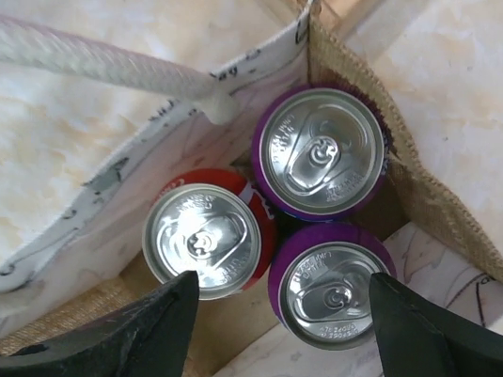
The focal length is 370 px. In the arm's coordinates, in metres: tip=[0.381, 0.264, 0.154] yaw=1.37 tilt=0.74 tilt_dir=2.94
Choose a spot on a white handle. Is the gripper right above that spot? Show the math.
White handle: at (22, 43)
Spot straight below the gripper: (285, 257)
Gap right in the picture ≈ -0.054 m
Gap up in the picture ≈ 0.066 m
Picture right, in the arm's axes = (cos(yaw), sin(yaw)) = (cos(1.37), sin(1.37)) = (0.199, 0.980)
Picture up, in the arm's axes = (-sin(yaw), cos(yaw)) = (-0.980, 0.199)
Move = gap right · picture right + gap up · picture up = -0.054 · (0.199, 0.980) + 0.066 · (-0.980, 0.199) = (-0.075, -0.040) m
Goal = tip + move = (0.381, 0.264) + (-0.075, -0.040) = (0.306, 0.224) m
Length of the move = √((-0.075)² + (-0.040)²) = 0.085 m
Lined up (within 0.02 m)? 0.085 ≥ 0.02, so no
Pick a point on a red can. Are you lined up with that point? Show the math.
Red can: at (210, 227)
Spot straight below the gripper: (285, 257)
Gap right in the picture ≈ -0.035 m
Gap up in the picture ≈ 0.014 m
Picture right, in the arm's axes = (cos(yaw), sin(yaw)) = (cos(1.37), sin(1.37)) = (0.199, 0.980)
Picture up, in the arm's axes = (-sin(yaw), cos(yaw)) = (-0.980, 0.199)
Move = gap right · picture right + gap up · picture up = -0.035 · (0.199, 0.980) + 0.014 · (-0.980, 0.199) = (-0.021, -0.032) m
Goal = tip + move = (0.381, 0.264) + (-0.021, -0.032) = (0.360, 0.232) m
Length of the move = √((-0.021)² + (-0.032)²) = 0.038 m
Lined up (within 0.02 m)? 0.038 ≥ 0.02, so no
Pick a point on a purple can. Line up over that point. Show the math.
Purple can: at (322, 269)
Spot straight below the gripper: (285, 257)
Gap right in the picture ≈ 0.017 m
Gap up in the picture ≈ -0.005 m
Picture right, in the arm's axes = (cos(yaw), sin(yaw)) = (cos(1.37), sin(1.37)) = (0.199, 0.980)
Picture up, in the arm's axes = (-sin(yaw), cos(yaw)) = (-0.980, 0.199)
Move = gap right · picture right + gap up · picture up = 0.017 · (0.199, 0.980) + (-0.005) · (-0.980, 0.199) = (0.008, 0.016) m
Goal = tip + move = (0.381, 0.264) + (0.008, 0.016) = (0.389, 0.280) m
Length of the move = √(0.008² + 0.016²) = 0.018 m
Lined up before moving (within 0.02 m)? 0.018 < 0.02, so yes
